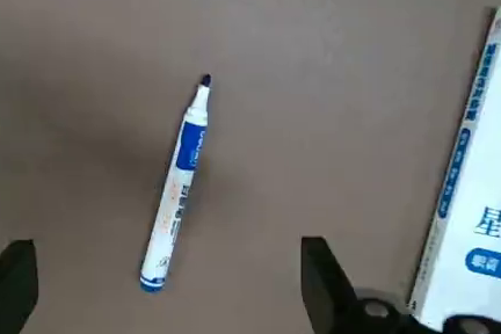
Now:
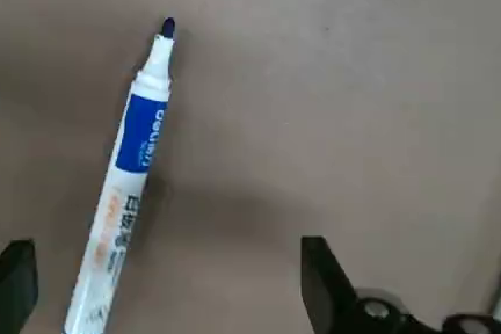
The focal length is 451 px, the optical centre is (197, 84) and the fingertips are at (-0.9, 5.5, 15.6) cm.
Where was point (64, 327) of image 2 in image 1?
[141, 271]
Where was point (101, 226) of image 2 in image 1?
[166, 204]
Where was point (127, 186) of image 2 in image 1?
[182, 179]
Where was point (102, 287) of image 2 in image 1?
[166, 244]
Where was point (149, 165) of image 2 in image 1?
[195, 165]
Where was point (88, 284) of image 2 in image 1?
[157, 242]
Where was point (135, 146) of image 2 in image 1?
[187, 154]
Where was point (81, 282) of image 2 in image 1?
[153, 241]
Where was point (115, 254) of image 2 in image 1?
[175, 222]
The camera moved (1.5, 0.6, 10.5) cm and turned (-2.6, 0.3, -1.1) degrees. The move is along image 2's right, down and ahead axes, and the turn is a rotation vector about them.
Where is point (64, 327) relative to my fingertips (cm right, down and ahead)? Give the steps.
In image 1: (141, 271)
Lens distortion: small
Corrected for the turn = (141, 271) rotated by (2.6, -0.3, 1.1) degrees = (136, 246)
Disparity in y = 246 − 327 = -81 px
Pixels from centre = 246 − 84 = 162 px
Depth = (focal length × move down − pixels from centre × move ahead) ÷ disparity = (451 × 0.6 − 162 × 10.5) ÷ (-81) = (270.6 − 1701) ÷ (-81) = -1430.4 ÷ (-81) = 17.7 cm
Right of the camera ≈ -5.3 cm
Down from the camera ≈ 9.7 cm
From the fingertips = (right, down, depth) − fingertips = (-5.3, 9.7, 17.7) − (-0.9, 5.5, 15.6) = (-4.4, 4.2, 2.1) cm
Would closing now pinch that exact spot? no
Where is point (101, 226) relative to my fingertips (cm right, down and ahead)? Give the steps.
In image 1: (166, 204)
Lens distortion: small
Corrected for the turn = (166, 204) rotated by (2.6, -0.3, 1.1) degrees = (162, 182)
Disparity in x = 162 − 101 = 61 px
Pixels from centre = 162 − 197 = -35 px
Depth = (focal length × move right − pixels from centre × move ahead) ÷ disparity = (451 × 1.5 − (-35) × 10.5) ÷ 61 = (676.5 − (-367.5)) ÷ 61 = 1044 ÷ 61 = 17.1 cm
Right of the camera = (x − centre x) × depth ÷ focal length = (101 − 197) × 17.1 ÷ 451 = -3.6 cm
Down from the camera = (y − centre y) × depth ÷ focal length = (226 − 84) × 17.1 ÷ 451 = 5.4 cm
From the fingertips = (right, down, depth) − fingertips = (-3.6, 5.4, 17.1) − (-0.9, 5.5, 15.6) = (-2.7, -0.1, 1.5) cm
Would closing now pinch that exact spot? maybe
